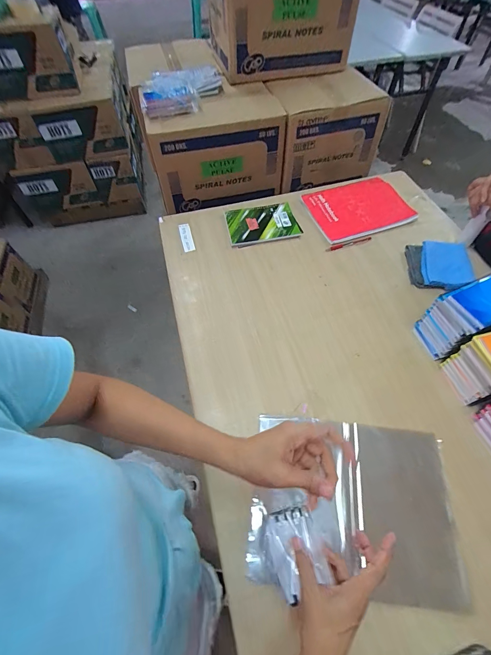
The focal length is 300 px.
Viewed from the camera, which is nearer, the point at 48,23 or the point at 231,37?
the point at 231,37

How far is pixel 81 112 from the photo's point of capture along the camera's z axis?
1817 mm

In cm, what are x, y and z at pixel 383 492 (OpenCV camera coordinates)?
(23.7, 28.2, 52.0)

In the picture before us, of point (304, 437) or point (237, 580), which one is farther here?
point (237, 580)

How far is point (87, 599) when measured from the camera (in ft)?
0.617

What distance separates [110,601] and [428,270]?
86.4 centimetres

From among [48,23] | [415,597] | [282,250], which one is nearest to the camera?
[415,597]

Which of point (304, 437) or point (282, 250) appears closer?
point (304, 437)

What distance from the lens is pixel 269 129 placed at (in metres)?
0.956

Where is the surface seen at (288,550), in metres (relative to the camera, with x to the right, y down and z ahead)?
(0.053, 0.276, 0.377)

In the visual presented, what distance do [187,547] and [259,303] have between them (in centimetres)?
49.7

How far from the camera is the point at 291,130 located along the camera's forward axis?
3.214 feet

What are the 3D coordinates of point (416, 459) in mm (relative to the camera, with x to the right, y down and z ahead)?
(290, 223, 514)

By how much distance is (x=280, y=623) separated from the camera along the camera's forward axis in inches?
16.80

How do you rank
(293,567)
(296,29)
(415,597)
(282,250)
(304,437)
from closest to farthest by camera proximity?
1. (304,437)
2. (293,567)
3. (415,597)
4. (282,250)
5. (296,29)

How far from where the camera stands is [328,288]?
77.7cm

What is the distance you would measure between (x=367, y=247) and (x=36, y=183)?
2.469m

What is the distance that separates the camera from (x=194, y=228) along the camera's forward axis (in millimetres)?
915

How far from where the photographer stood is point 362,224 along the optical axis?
89.9 cm

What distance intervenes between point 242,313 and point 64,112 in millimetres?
1970

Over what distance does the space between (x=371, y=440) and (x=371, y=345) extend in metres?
0.212

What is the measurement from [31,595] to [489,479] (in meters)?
0.710

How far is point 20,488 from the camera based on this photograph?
189 millimetres
